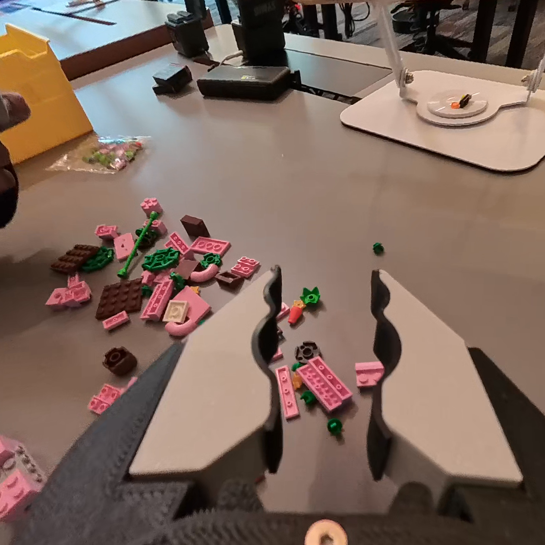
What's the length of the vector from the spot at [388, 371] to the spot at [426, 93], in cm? 41.4 cm
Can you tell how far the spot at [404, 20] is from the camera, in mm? 2591 mm
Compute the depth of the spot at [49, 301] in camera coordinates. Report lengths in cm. 29.5 cm
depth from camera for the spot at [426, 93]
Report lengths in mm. 403 mm
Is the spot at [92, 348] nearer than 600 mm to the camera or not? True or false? true
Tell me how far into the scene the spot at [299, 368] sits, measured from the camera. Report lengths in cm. 19.6 cm
